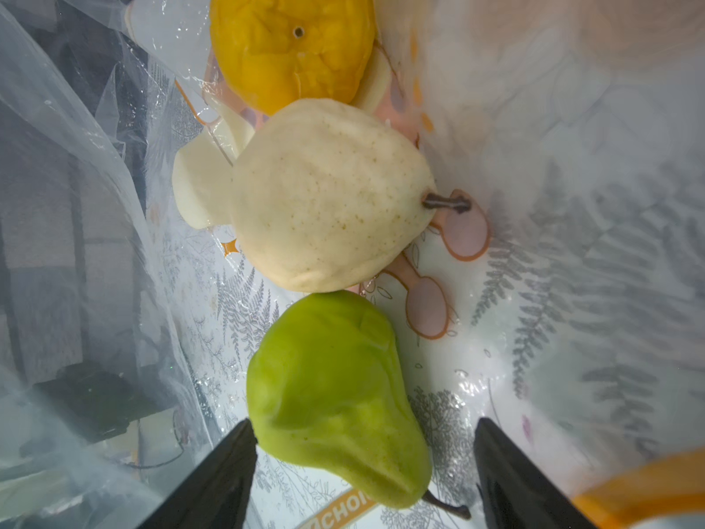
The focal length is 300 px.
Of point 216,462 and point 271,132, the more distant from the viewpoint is point 271,132.
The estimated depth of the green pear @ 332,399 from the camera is 10.4 centimetres.
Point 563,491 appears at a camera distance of 9.8 centimetres.
